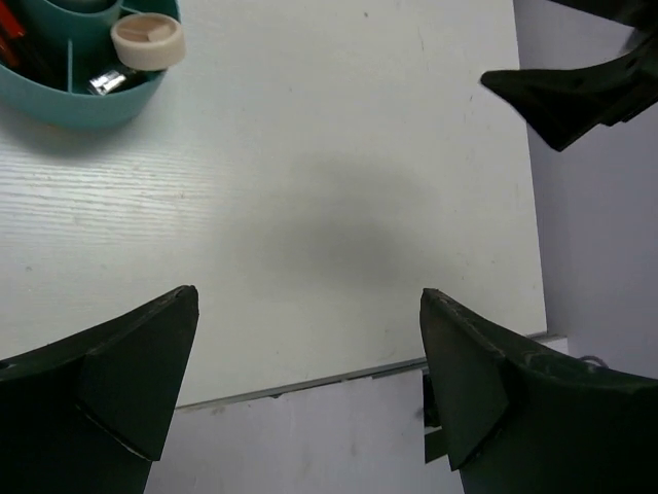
How far into the scene is the holder at x=87, y=98, counting from the camera (m)?
0.279

what is distance of the spot at x=169, y=197 to the camera
Answer in m.
0.391

What's the distance from my viewpoint to the cream lid at x=147, y=39 (m)?
0.285

Estimate depth: the spot at x=497, y=39. Answer in m.
0.731

Which is closer to where the photo was taken from, the spot at x=461, y=57 or the spot at x=120, y=381?
spot at x=120, y=381

Based on this photo, what's the distance between the holder at x=87, y=98 and the cream lid at x=147, y=39 (m)?
0.059

Distance of the spot at x=101, y=235 from the lens (m)?
0.356

